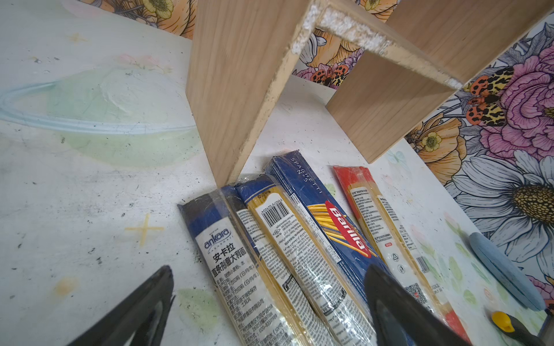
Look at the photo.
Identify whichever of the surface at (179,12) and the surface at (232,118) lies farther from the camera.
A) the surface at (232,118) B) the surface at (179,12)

B

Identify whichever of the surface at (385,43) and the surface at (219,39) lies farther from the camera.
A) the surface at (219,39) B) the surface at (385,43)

A

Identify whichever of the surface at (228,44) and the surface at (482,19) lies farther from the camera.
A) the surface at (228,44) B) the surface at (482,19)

B

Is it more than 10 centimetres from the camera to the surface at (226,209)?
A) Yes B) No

A

